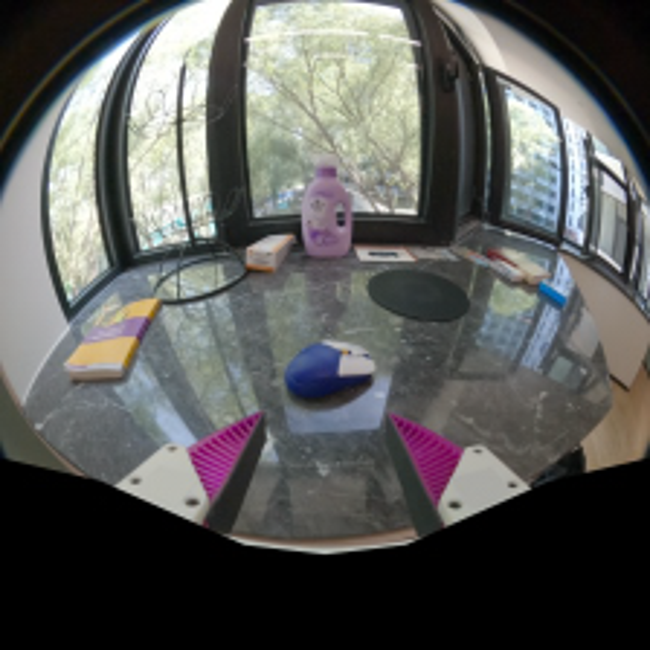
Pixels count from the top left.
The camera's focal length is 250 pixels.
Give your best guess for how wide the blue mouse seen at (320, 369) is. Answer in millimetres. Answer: Close to 53 mm.
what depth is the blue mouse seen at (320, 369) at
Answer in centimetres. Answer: I'd estimate 27.4 cm.
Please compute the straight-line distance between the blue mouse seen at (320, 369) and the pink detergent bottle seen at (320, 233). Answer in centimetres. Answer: Looks like 43.6 cm.
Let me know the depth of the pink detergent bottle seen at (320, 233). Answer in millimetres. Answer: 611 mm from the camera.
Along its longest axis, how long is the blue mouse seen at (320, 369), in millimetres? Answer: I'd guess 107 mm.
